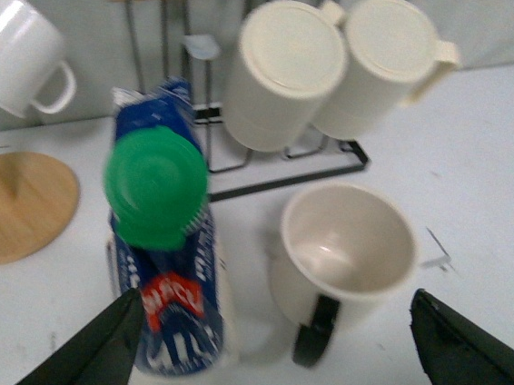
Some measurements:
Q: What translation, sideways and vertical only, points the jaws at the small white mug at (5, 46)?
Options: 16 cm to the left, 5 cm down | 16 cm to the right, 5 cm down | 16 cm to the right, 5 cm up | 16 cm to the left, 5 cm up
A: 16 cm to the left, 5 cm up
Q: For a straight-on approach to the green cap at (154, 187), what lateral and vertical repositioning does the gripper need first?
Options: 3 cm to the left, 3 cm up | 3 cm to the right, 3 cm up | 3 cm to the left, 3 cm down | 3 cm to the right, 3 cm down
A: 3 cm to the left, 3 cm up
Q: From the wrist camera, does the wooden mug tree at (0, 204) show up left or right of the gripper?
Options: left | right
A: left
Q: How far past the fingertips, in the pointing direction, is the wooden mug tree at (0, 204)?
Options: 12 cm | 4 cm | 7 cm | 20 cm
A: 20 cm
Q: Along the approach axis only, how far from the fingertips to the small white mug at (5, 46)?
Options: 8 cm | 18 cm
A: 18 cm
